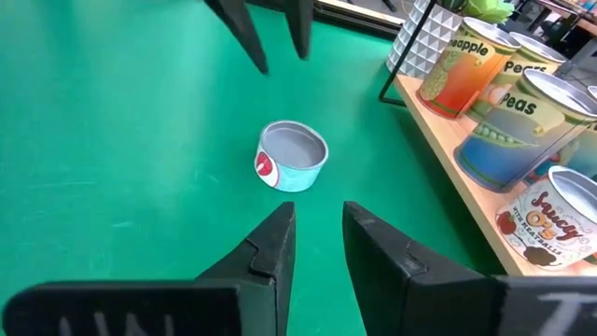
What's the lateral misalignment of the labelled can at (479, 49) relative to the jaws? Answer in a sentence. My estimate is 17.9 cm right.
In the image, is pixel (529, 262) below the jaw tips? Yes.
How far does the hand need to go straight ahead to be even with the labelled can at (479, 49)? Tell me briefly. 24.1 cm from the fingertips.
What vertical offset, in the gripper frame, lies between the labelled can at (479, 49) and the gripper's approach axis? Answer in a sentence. That's 6.0 cm up, gripper frame.
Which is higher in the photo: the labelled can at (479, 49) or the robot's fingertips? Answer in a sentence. In the photo, the labelled can at (479, 49) appears higher than the robot's fingertips.
